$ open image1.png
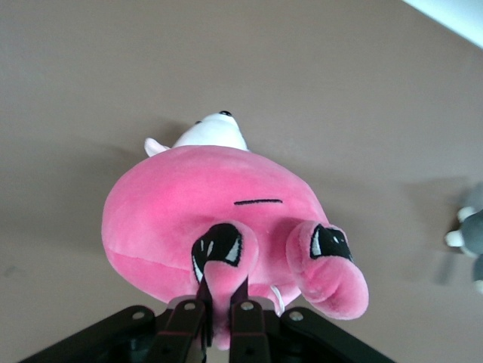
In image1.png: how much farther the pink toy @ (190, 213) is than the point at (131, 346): 6.9 centimeters.
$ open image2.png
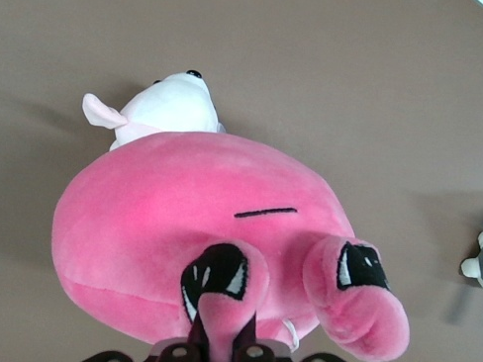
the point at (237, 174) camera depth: 18.5 centimeters.
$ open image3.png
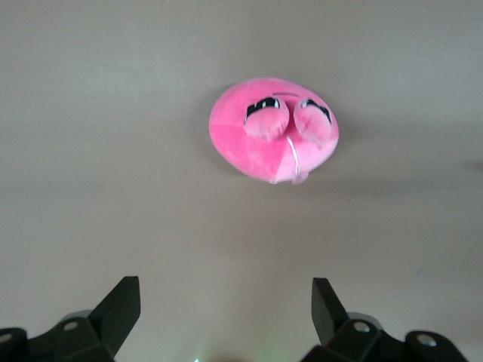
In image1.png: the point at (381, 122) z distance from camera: 62.4 centimeters.
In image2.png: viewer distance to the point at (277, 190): 18.4 centimeters.
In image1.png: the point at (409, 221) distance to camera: 68.5 centimeters.
